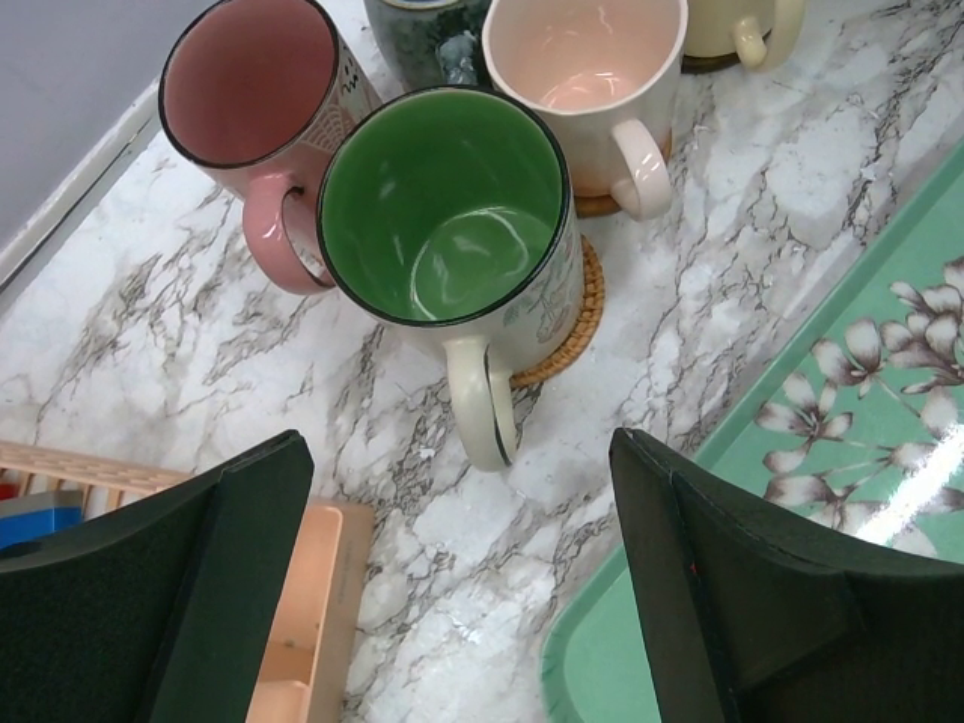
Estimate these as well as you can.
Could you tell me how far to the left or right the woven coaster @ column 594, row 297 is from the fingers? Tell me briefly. Something like 2.6 inches right.
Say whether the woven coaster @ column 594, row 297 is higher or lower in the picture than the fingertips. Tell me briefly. In the picture, the woven coaster @ column 594, row 297 appears higher than the fingertips.
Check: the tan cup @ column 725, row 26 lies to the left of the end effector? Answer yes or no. No.
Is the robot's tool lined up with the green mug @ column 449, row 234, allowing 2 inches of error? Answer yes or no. No.
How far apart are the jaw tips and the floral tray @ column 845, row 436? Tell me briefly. Roughly 8.8 inches.
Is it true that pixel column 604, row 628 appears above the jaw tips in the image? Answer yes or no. No.
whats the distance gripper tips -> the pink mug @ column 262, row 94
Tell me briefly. 8.7 inches away.
